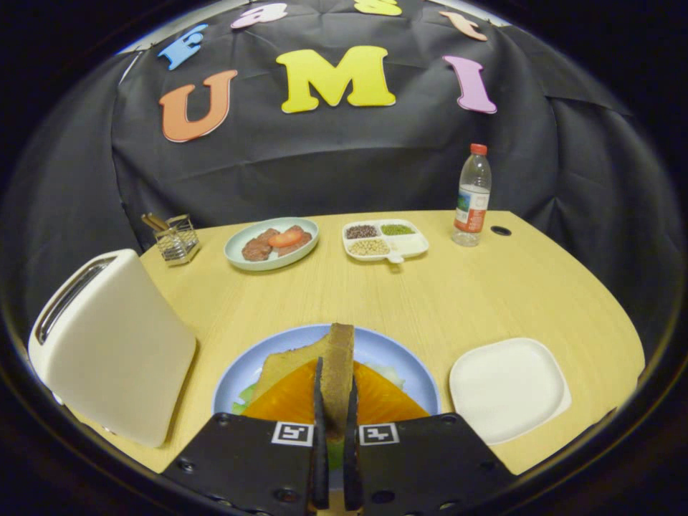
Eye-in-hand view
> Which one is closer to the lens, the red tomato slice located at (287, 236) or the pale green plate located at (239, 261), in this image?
the pale green plate
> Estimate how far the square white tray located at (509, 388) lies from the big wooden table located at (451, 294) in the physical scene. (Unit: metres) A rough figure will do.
0.18 metres
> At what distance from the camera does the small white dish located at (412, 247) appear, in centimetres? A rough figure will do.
42 centimetres
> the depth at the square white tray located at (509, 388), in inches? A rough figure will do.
6 inches
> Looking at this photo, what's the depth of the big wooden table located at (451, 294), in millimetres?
310 millimetres
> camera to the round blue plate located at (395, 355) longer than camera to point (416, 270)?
no
